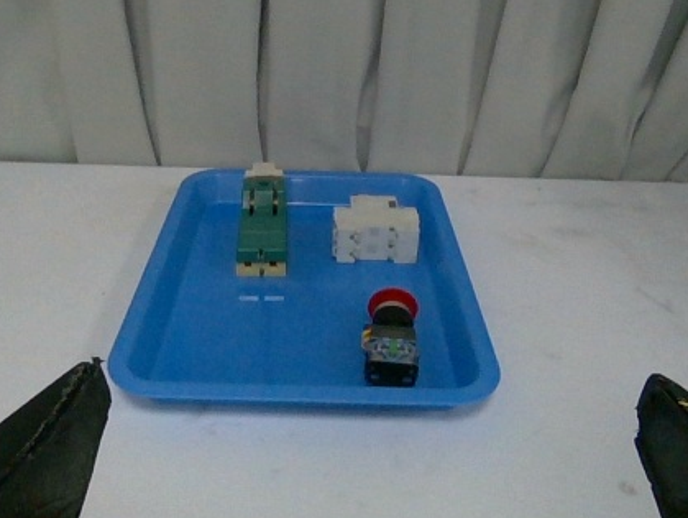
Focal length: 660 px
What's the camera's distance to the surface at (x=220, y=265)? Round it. About 59 centimetres from the camera.
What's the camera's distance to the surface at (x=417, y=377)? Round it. About 48 centimetres from the camera.
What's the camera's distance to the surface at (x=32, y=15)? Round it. About 63 centimetres from the camera.
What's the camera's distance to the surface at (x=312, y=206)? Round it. About 68 centimetres from the camera.
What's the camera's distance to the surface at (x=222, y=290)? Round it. About 56 centimetres from the camera.
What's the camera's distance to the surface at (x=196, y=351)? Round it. About 50 centimetres from the camera.
